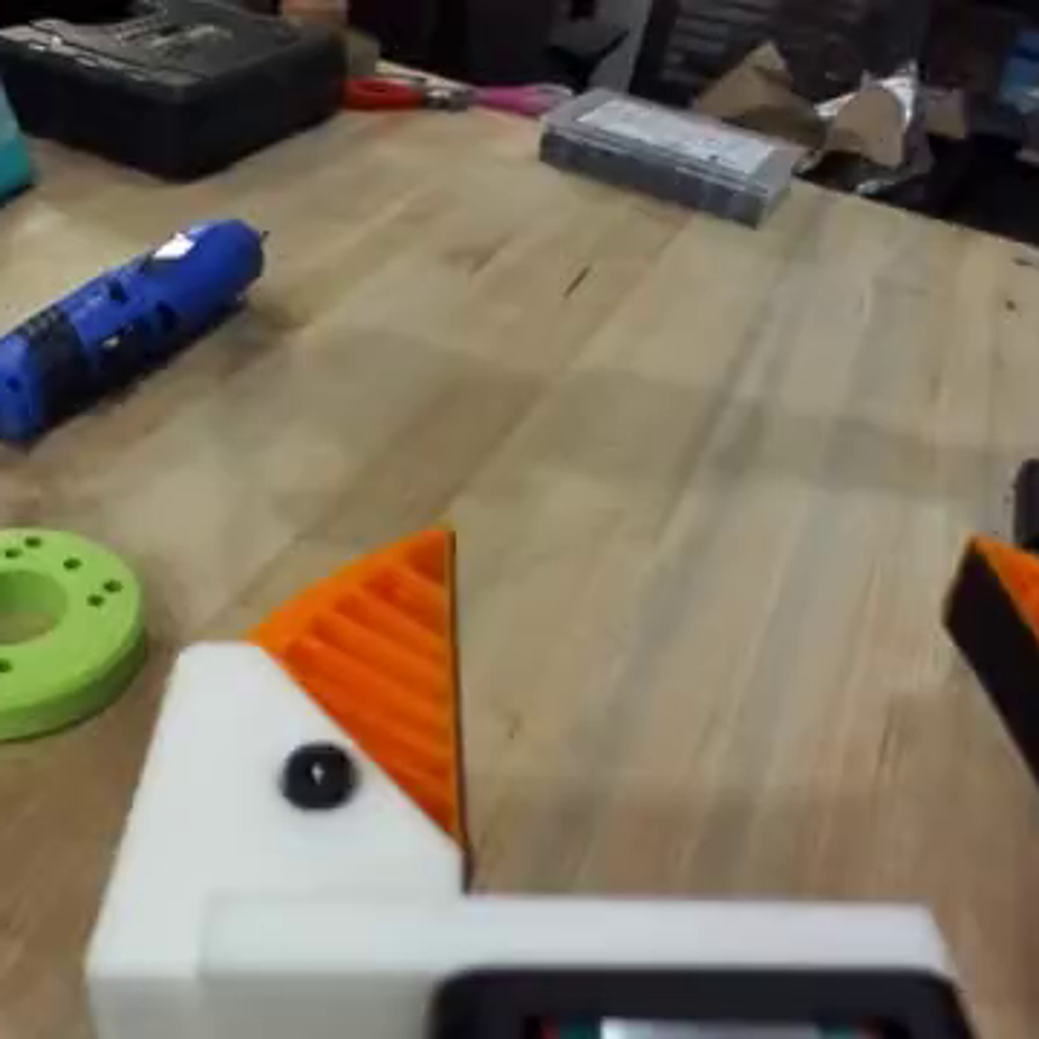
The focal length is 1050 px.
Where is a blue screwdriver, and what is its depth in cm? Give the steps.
Position in the image: (108, 330)
Edges: (87, 284), (141, 373)
Size in pixels = sqrt((141 - 87)^2 + (373 - 284)^2) = 104 px
Actual size: about 4.7 cm
Distance = focal length * actual size / size in pixels = 1050 * 4.7 / 104 = 47.5 cm
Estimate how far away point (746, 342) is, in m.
0.65
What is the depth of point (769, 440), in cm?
56.2
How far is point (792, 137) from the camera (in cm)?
154.4
